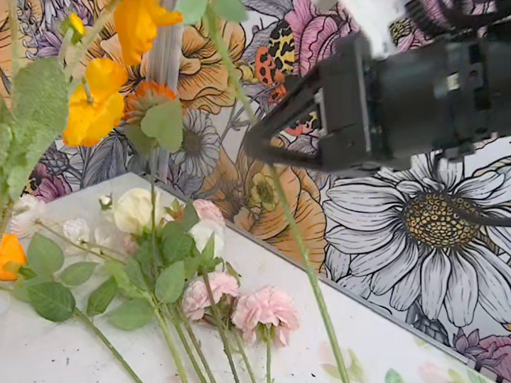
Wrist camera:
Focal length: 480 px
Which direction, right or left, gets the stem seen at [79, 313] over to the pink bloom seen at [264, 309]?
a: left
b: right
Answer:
b: right
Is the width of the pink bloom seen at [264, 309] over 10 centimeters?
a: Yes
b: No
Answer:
b: No
